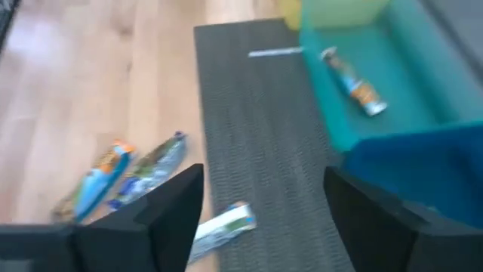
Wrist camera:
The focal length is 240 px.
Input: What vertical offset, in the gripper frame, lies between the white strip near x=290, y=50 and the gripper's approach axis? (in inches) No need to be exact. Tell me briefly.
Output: 2 in up in the tool frame.
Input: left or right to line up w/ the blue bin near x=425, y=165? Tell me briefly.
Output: Right, no doubt.
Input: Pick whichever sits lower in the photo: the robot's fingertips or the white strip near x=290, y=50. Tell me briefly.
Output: In the photo, the robot's fingertips appear lower than the white strip near x=290, y=50.
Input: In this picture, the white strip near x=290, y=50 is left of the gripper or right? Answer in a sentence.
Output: I'd say right.
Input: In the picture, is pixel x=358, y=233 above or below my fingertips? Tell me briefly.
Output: In the picture, pixel x=358, y=233 is below the fingertips.
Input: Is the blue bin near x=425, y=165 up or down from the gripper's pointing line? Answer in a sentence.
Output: Shift down.
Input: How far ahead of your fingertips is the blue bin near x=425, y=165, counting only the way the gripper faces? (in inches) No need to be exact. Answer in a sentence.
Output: That'd be 8 in.
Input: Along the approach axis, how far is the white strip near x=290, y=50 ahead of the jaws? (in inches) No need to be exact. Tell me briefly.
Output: The white strip near x=290, y=50: 15 in.
